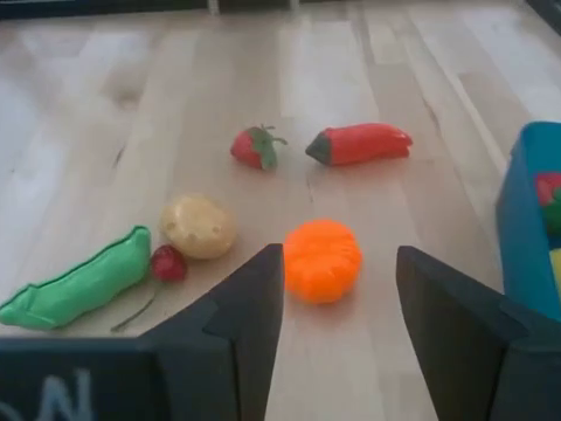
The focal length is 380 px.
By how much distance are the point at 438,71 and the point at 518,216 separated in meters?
0.23

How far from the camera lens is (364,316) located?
0.770 ft

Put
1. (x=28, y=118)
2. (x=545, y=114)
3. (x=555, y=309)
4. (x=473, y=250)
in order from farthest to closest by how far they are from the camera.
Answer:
1. (x=28, y=118)
2. (x=545, y=114)
3. (x=473, y=250)
4. (x=555, y=309)

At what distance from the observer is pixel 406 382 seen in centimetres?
20.8

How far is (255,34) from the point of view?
0.47 metres

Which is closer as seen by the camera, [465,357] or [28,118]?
[465,357]

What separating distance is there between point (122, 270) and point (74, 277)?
1.07 inches

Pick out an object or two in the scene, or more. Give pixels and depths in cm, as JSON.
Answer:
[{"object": "potato", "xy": [198, 226], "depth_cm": 24.7}, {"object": "chili", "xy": [361, 143], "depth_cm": 30.0}, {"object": "pea pod", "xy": [77, 282], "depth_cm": 23.3}]

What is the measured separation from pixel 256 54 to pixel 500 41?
28.9 centimetres

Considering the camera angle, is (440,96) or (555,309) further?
(440,96)

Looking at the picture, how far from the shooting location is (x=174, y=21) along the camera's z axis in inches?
19.86

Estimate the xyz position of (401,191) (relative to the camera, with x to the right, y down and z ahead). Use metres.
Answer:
(0.097, -0.016, 0.295)

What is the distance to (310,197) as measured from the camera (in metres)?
0.30

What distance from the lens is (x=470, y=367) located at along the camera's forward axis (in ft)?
0.21

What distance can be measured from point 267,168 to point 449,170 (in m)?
0.15

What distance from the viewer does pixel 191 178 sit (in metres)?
0.32

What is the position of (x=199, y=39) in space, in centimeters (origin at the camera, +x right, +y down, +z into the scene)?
(-10.0, -21.3, 47.1)

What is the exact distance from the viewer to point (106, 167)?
0.34 meters
